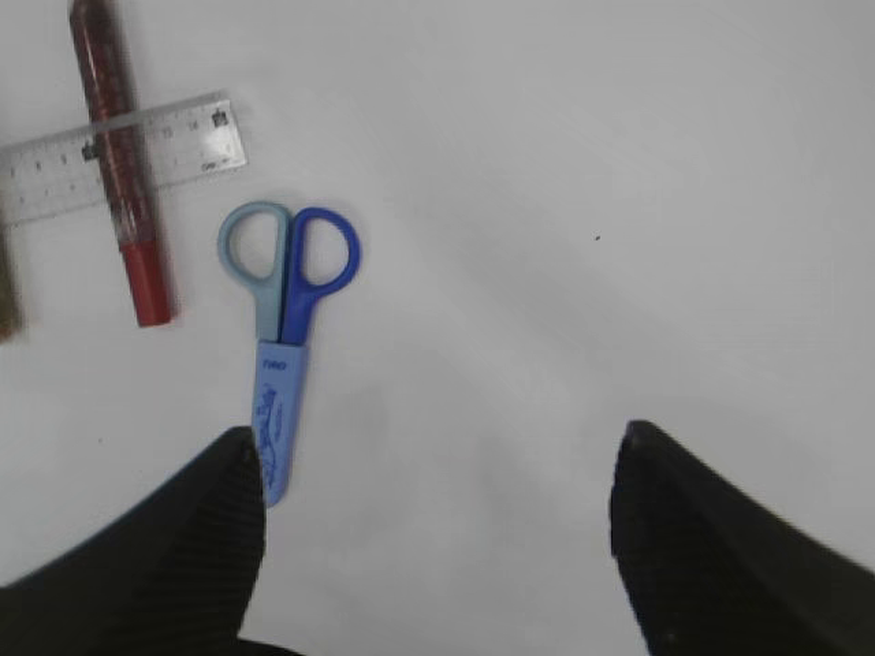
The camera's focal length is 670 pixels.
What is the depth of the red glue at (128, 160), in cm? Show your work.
Real size ≈ 1.7 cm
Endpoints: (99, 166), (144, 157)
Size in pixels = √((144 - 99)² + (166 - 157)²) = 46 px
Distance = focal length · real size / size in pixels = 670 · 1.7 / 46 = 24.8 cm
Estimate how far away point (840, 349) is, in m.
0.261
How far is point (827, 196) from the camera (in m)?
0.255
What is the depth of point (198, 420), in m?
0.272
